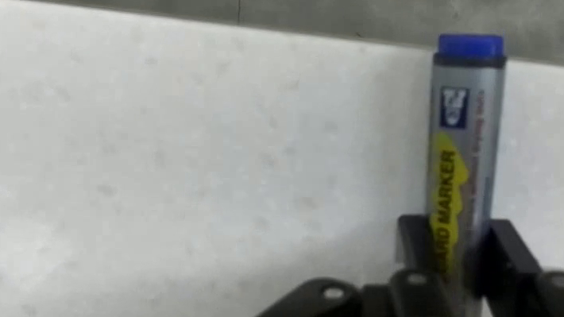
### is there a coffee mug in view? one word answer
no

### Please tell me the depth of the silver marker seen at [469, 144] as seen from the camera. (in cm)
14.5

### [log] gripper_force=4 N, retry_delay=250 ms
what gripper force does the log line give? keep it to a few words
4 N

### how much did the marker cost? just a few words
can't tell from the photo

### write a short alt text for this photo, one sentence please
a black gripper holds a grey marker with a blue end over a pale speckled surface.

